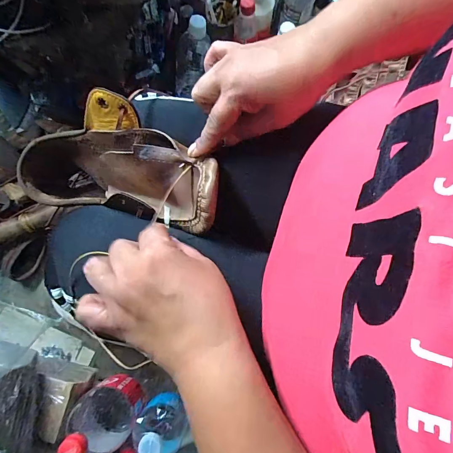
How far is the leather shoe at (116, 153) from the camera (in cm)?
33.1
